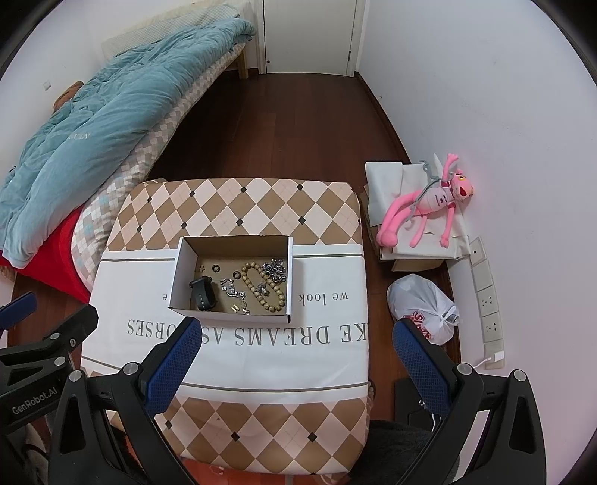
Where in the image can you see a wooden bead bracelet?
(267, 289)

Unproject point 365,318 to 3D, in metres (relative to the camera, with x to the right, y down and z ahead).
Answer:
(0.116, 0.109, 0.364)

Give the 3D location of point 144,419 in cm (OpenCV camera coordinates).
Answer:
(-4.4, 4.8, 4.2)

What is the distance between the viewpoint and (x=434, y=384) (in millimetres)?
67

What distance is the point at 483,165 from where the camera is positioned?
529 millimetres

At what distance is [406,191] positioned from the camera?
808 millimetres

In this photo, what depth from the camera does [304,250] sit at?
1.360ft

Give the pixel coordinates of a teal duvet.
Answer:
(93,123)

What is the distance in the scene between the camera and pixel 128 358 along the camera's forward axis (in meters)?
0.309

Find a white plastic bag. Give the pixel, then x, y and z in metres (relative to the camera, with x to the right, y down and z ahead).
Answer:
[425, 306], at (0.425, 0.173, 0.658)

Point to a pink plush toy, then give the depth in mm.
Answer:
(433, 202), 702 mm

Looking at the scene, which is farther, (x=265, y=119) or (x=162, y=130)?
(x=265, y=119)

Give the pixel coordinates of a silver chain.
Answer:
(275,269)

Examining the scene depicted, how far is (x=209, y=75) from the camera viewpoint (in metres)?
0.882

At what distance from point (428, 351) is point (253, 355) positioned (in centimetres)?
30.7

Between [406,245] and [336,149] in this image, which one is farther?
[336,149]

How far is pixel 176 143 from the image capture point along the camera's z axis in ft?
4.021

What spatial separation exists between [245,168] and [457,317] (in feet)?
3.787

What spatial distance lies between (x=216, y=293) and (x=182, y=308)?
67 mm

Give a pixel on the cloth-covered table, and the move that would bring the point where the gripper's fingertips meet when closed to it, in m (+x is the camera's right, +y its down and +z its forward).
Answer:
[328,328], offset (0.051, 0.084, 0.225)

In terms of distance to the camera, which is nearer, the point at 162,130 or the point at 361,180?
the point at 162,130

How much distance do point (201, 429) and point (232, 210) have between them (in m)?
0.414

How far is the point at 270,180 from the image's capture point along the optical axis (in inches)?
19.14
